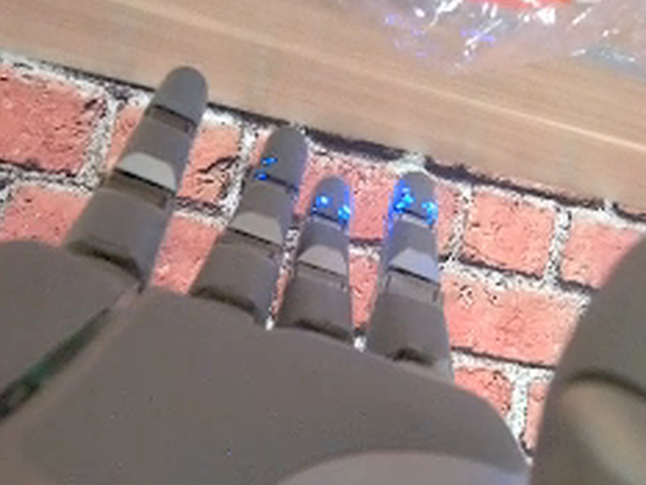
If I'm looking through this camera, how far away is point (90, 56)?

~39.0 centimetres

If I'm looking through this camera, how far away is point (201, 242)?

~45.8 centimetres

If I'm looking through this camera, how far away is point (54, 20)?

~33.0 centimetres

If I'm looking through this camera, how far away is point (503, 403)?

~52.9 centimetres

If I'm looking through this camera, how far away is point (325, 9)?

~24.1 centimetres

If I'm looking through this camera, how far away is point (444, 126)?

~39.0 centimetres

In this picture, how far from the camera is point (414, 70)?

~29.0 centimetres

